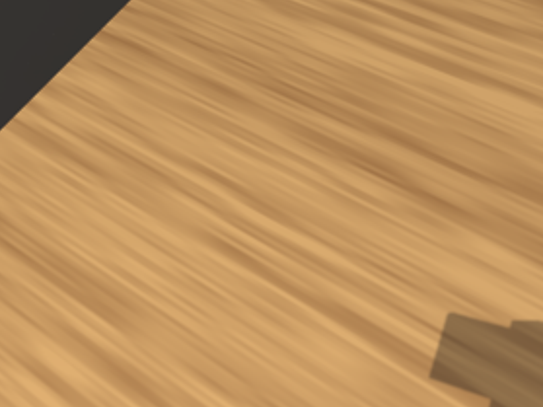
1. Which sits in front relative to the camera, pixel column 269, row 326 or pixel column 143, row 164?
Pixel column 269, row 326
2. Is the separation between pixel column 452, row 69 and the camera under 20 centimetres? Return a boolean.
False
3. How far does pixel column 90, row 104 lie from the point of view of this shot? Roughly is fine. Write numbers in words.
Thirty-eight centimetres
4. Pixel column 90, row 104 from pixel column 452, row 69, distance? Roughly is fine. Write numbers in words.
Nineteen centimetres
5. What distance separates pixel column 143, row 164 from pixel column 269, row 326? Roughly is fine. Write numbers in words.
Eleven centimetres
